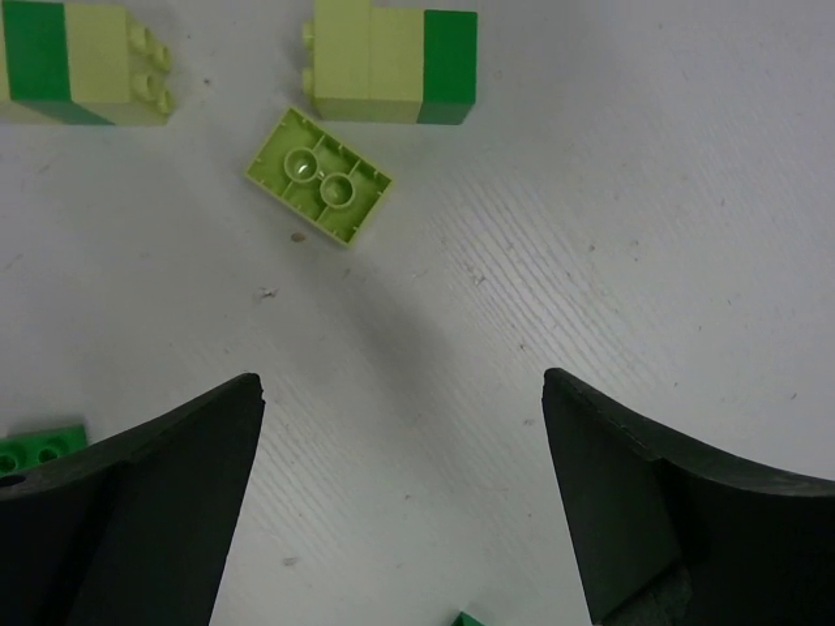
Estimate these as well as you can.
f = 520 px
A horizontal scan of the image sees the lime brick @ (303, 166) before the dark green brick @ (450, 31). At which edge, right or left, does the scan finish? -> right
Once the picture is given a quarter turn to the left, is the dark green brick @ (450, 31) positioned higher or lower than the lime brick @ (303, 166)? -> higher
